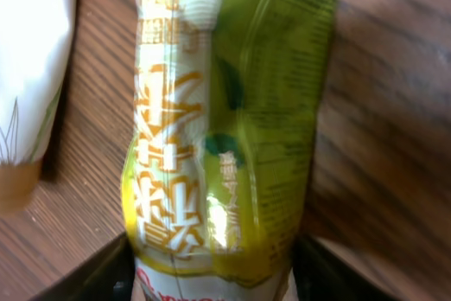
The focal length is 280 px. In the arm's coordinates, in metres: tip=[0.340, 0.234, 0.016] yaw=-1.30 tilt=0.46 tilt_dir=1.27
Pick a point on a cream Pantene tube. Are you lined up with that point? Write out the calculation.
Cream Pantene tube: pixel (6, 27)
Spot straight below the gripper: (213, 246)
Error right in the picture ≈ -0.093 m
Error up in the picture ≈ 0.078 m
Picture right, in the arm's axes = (cos(yaw), sin(yaw)) = (cos(-1.30), sin(-1.30)) = (0.267, -0.964)
Picture up, in the arm's axes = (-sin(yaw), cos(yaw)) = (0.964, 0.267)
Move = error right × picture right + error up × picture up = -0.093 × (0.267, -0.964) + 0.078 × (0.964, 0.267) = (0.050, 0.110) m
Target = tip + move = (0.340, 0.234) + (0.050, 0.110) = (0.390, 0.344) m
Distance to move = √(0.050² + 0.110²) = 0.121 m
Lined up (within 0.02 m)? 0.121 ≥ 0.02, so no
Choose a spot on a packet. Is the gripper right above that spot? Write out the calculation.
Packet: pixel (232, 44)
Spot straight below the gripper: (213, 246)
Error right in the picture ≈ 0.012 m
Error up in the picture ≈ 0.062 m
Picture right, in the arm's axes = (cos(yaw), sin(yaw)) = (cos(-1.30), sin(-1.30)) = (0.267, -0.964)
Picture up, in the arm's axes = (-sin(yaw), cos(yaw)) = (0.964, 0.267)
Move = error right × picture right + error up × picture up = 0.012 × (0.267, -0.964) + 0.062 × (0.964, 0.267) = (0.063, 0.005) m
Target = tip + move = (0.340, 0.234) + (0.063, 0.005) = (0.403, 0.239) m
Distance to move = √(0.063² + 0.005²) = 0.063 m
Lined up (within 0.02 m)? 0.063 ≥ 0.02, so no
